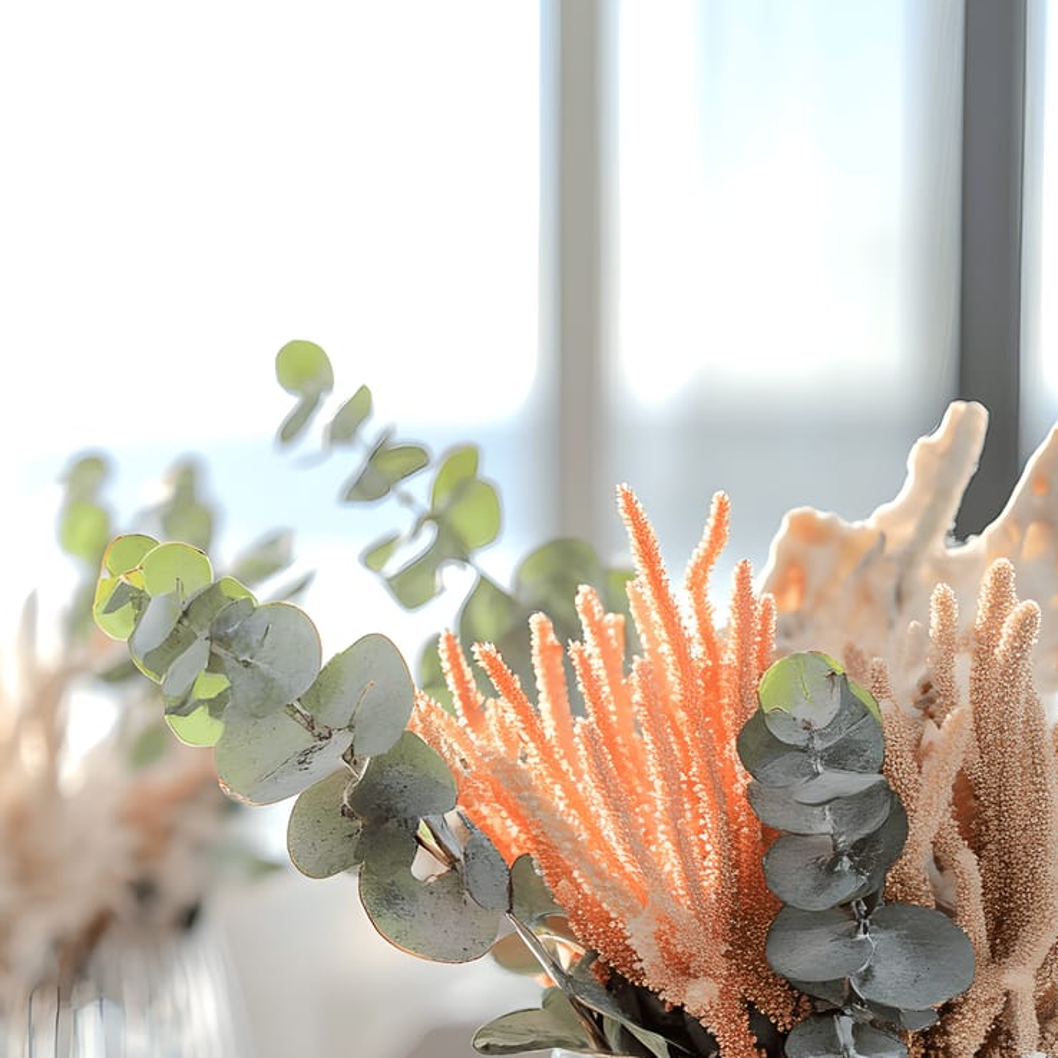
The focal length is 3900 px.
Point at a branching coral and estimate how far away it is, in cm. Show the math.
Location: (637, 780)
Edge pixels: (624, 492), (723, 1055)
Apparent size = √((723 - 624)² + (1055 - 492)²) = 572 px
Physical size ≈ 15.2 cm
Depth = focal length · physical size / apparent size = 3900 · 15.2 / 572 = 103.6 cm
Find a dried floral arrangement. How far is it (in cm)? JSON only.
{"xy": [731, 766], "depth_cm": 103.5}
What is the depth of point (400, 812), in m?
1.025
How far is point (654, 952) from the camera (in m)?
1.026
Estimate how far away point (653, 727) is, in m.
1.029
